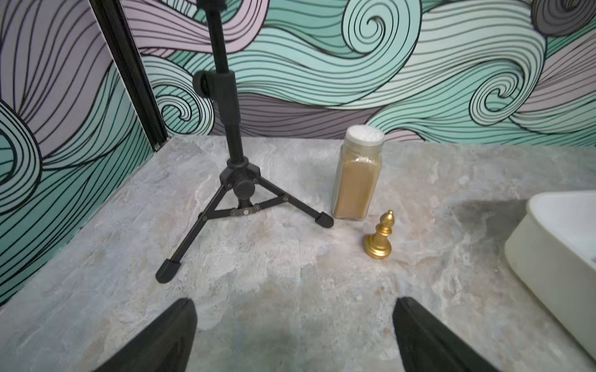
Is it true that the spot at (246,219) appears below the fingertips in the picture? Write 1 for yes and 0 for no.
0.
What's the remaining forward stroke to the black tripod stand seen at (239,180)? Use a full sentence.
For the fingertips to be even with the black tripod stand seen at (239,180), the arm must advance 170 mm.
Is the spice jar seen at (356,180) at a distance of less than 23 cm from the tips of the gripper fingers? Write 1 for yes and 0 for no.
1
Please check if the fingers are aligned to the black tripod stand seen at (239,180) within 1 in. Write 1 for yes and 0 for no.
0
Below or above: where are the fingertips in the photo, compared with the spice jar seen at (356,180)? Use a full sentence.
The fingertips appear below the spice jar seen at (356,180) in the photo.
